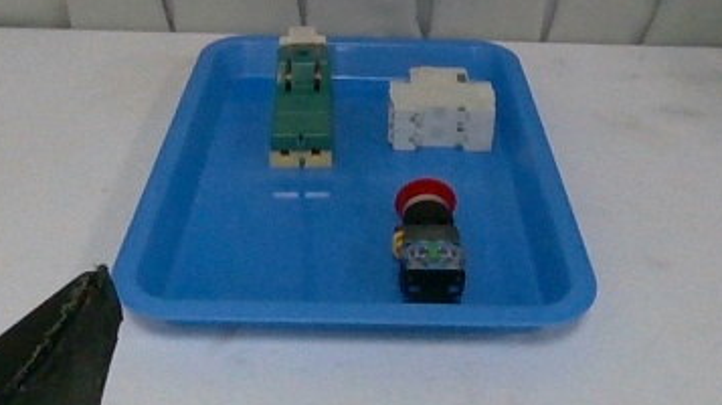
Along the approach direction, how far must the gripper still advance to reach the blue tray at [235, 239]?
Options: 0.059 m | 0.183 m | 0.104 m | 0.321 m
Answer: 0.321 m
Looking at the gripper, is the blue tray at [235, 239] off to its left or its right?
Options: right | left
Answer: left
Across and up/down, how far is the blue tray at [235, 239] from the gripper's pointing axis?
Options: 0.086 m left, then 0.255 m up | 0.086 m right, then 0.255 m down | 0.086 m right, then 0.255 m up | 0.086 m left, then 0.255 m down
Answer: 0.086 m left, then 0.255 m down
